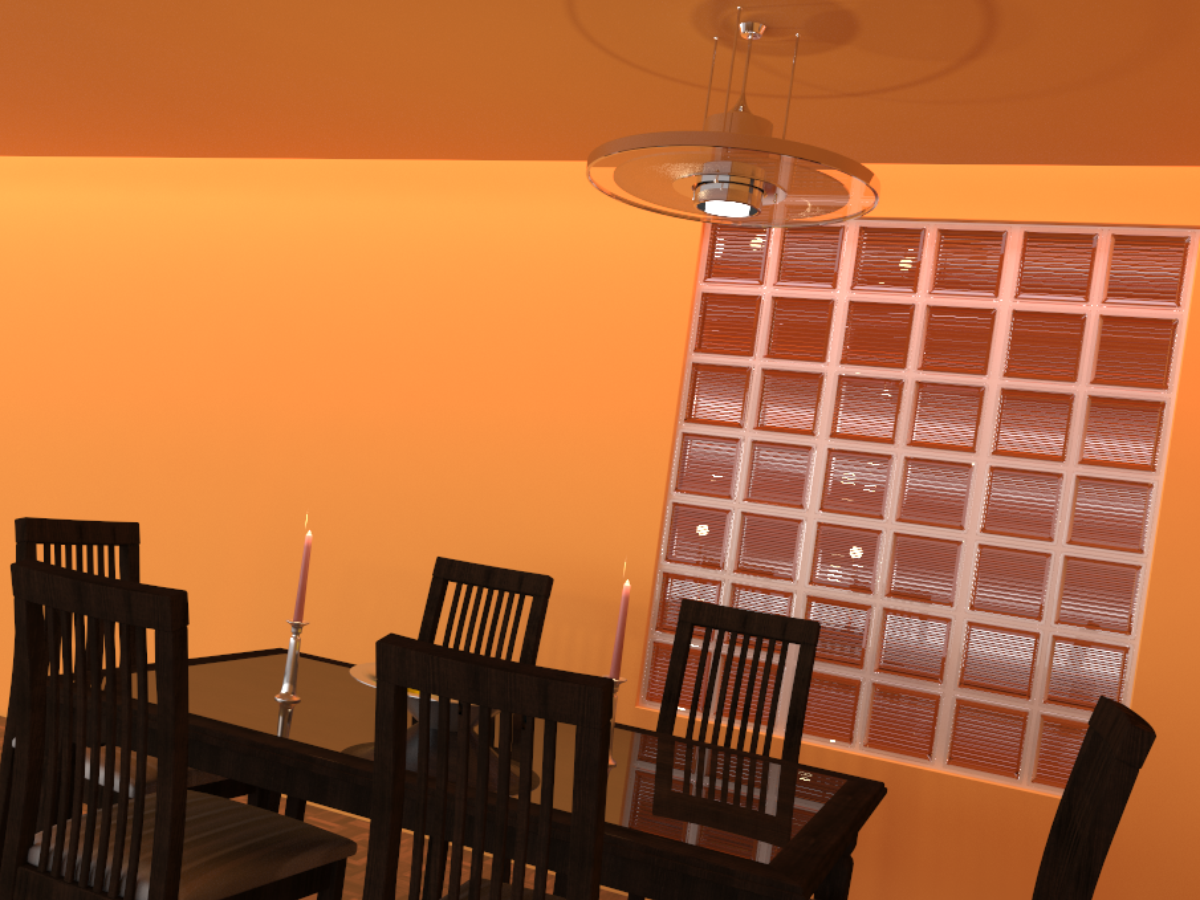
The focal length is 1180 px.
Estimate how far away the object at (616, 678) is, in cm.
183.3
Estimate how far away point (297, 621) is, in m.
1.961
